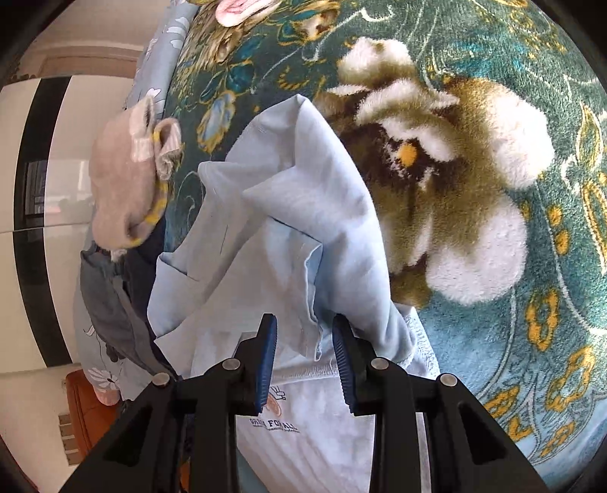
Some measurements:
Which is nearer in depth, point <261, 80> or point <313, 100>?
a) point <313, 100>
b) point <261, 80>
a)

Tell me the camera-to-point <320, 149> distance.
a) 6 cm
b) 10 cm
b)

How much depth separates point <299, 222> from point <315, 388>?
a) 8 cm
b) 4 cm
b)

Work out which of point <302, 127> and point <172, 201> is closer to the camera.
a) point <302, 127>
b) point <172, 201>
a)

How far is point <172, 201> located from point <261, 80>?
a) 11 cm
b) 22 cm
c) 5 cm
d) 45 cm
b)

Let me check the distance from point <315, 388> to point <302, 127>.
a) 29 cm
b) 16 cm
b)

